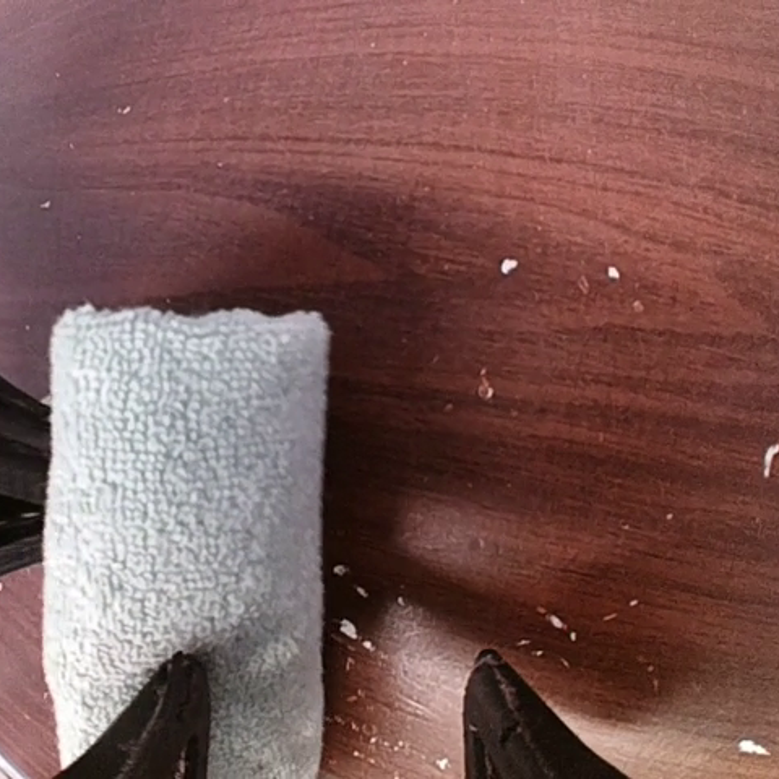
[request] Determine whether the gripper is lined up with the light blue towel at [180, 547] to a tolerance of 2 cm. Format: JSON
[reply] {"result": false}
